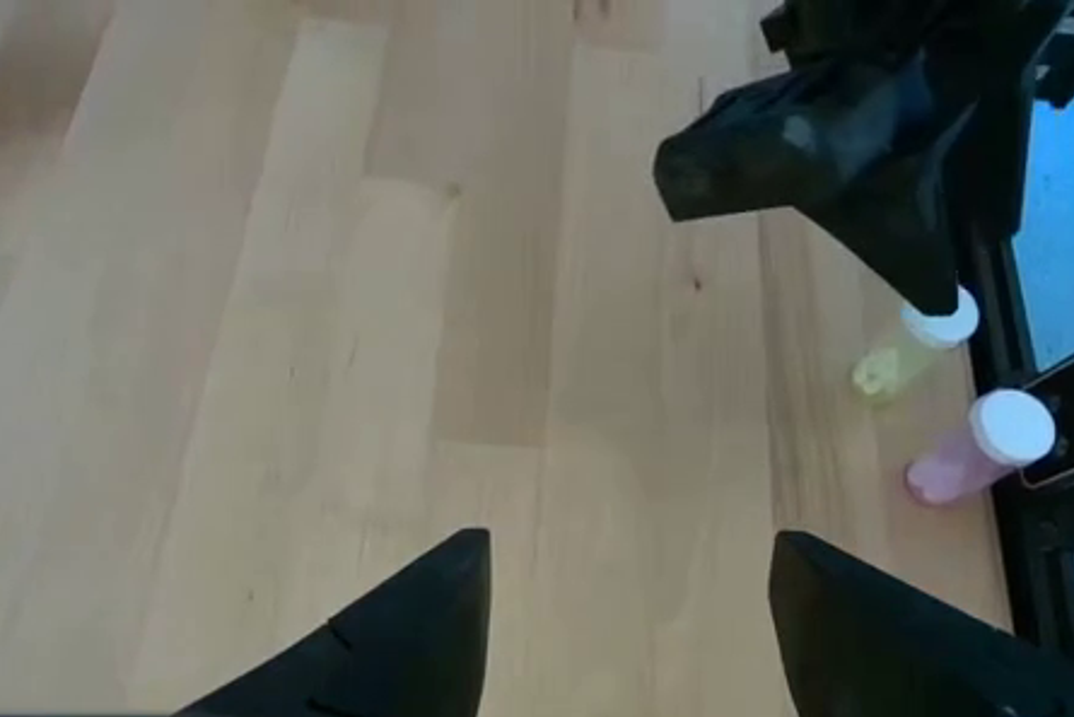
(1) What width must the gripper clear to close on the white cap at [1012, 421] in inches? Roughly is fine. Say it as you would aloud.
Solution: One inch.
